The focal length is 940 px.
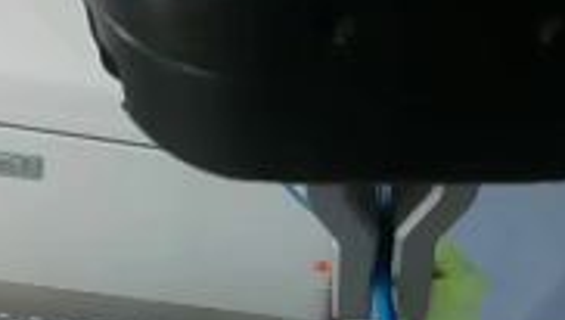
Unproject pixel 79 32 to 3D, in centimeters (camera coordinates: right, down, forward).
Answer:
(-28.0, -17.4, 134.0)

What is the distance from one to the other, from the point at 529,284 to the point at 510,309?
4.1 cm

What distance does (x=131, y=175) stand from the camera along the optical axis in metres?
1.118

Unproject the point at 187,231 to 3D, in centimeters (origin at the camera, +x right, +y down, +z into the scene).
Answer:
(-11.4, 8.5, 113.0)

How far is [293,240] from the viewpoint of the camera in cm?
113.6

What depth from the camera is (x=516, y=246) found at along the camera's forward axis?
0.977 metres

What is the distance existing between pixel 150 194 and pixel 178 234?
2.30 inches

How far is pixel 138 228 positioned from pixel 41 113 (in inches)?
6.93

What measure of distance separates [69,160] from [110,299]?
47.2 cm

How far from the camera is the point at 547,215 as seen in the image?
1.009 meters

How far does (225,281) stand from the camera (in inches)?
44.89

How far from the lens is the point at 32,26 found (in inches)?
52.53

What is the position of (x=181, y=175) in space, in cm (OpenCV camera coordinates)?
(-11.9, 1.9, 112.0)

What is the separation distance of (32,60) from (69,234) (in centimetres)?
32.5

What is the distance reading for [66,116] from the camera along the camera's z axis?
3.757 ft

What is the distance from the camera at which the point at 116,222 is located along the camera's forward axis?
1.124 m

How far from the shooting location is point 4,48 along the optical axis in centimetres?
133.5
